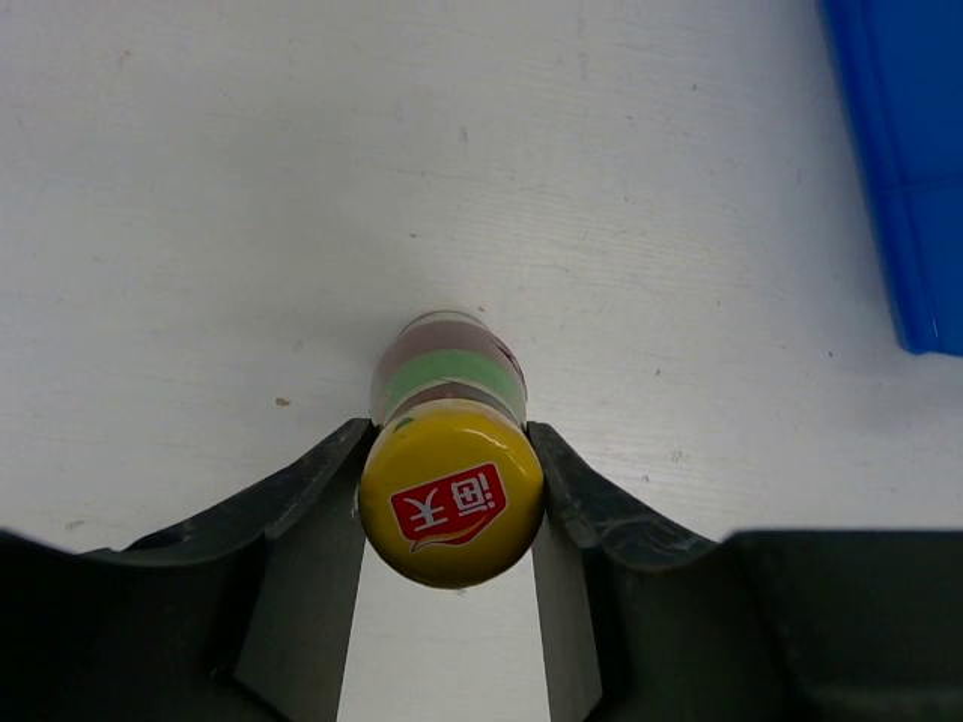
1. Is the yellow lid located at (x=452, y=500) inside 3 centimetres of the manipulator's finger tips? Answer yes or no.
No
